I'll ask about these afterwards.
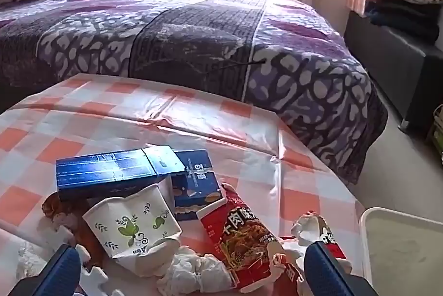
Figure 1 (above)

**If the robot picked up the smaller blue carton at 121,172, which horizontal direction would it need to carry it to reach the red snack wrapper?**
right

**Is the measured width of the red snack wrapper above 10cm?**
no

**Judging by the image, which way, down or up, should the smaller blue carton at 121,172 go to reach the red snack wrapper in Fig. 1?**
down

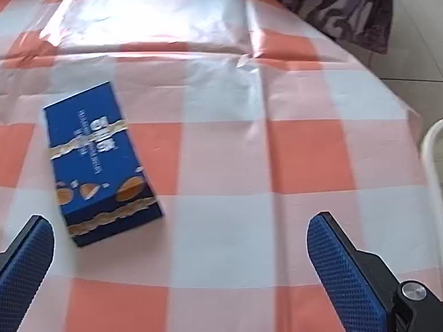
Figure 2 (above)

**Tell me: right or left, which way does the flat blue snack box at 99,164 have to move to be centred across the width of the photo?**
right

